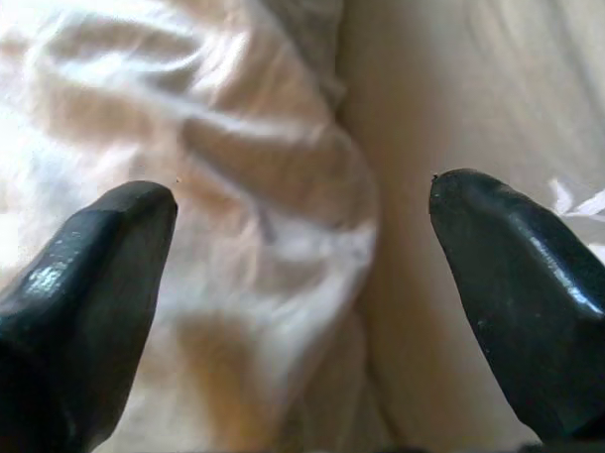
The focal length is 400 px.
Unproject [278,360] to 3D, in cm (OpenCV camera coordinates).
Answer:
(-0.6, 3.6, 10.8)

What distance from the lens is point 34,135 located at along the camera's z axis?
0.127 m

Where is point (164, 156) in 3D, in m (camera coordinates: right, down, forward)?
(-0.042, -0.021, 0.121)

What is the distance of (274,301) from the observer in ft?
0.378

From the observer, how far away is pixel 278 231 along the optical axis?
0.423ft

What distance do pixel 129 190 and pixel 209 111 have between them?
0.177ft

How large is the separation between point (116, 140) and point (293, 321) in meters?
0.077

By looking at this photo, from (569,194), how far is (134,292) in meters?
0.268

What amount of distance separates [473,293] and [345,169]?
8.1 centimetres

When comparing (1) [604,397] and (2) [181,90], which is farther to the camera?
(2) [181,90]

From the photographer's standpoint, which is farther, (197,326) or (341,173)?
(341,173)

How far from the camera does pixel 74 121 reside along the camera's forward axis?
0.414 ft

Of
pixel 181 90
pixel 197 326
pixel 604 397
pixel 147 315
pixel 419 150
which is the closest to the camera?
pixel 604 397

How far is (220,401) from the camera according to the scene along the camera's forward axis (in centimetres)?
10.0

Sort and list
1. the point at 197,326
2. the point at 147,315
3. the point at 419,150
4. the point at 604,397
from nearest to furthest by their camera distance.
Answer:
the point at 604,397 < the point at 147,315 < the point at 197,326 < the point at 419,150

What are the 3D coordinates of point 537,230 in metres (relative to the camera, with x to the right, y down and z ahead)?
(0.039, 0.001, 0.065)

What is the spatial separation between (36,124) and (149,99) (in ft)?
0.125

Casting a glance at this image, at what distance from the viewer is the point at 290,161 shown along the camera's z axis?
0.453 feet

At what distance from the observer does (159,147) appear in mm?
121

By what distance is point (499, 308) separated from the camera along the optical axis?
2.89 inches

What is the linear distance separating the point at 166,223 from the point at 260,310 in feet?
0.120

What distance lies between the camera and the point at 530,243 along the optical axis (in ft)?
0.213

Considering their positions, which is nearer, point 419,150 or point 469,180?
point 469,180
